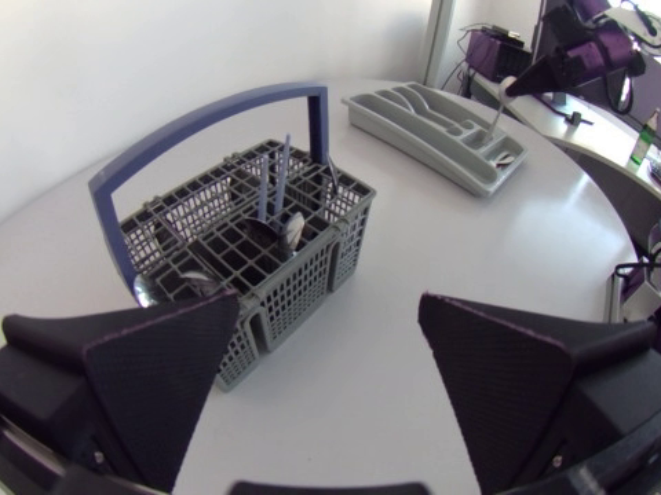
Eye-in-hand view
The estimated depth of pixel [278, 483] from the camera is 21.2 cm.
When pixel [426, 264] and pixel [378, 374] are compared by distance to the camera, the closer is pixel [378, 374].
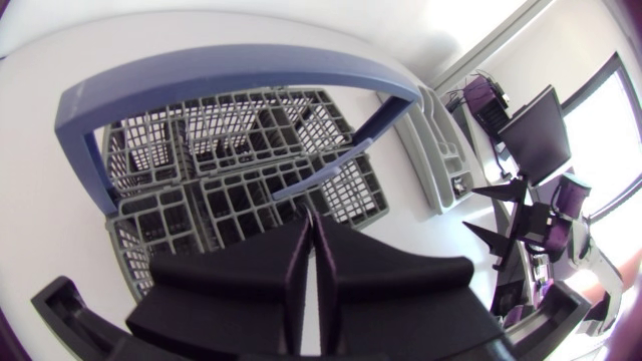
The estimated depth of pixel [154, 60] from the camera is 5.3 cm.
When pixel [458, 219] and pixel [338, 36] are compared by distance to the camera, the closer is pixel [458, 219].
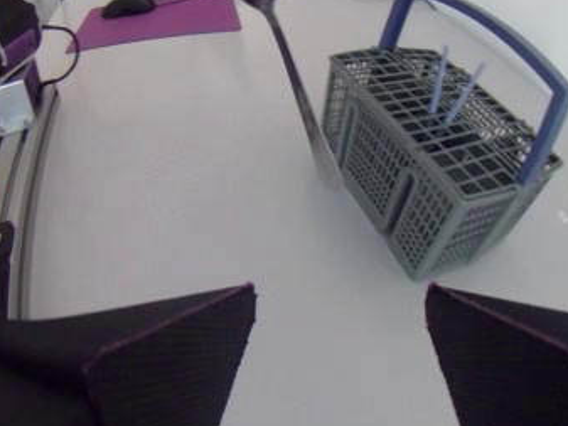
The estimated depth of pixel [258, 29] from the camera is 67.4 cm.
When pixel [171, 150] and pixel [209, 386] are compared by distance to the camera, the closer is pixel [209, 386].
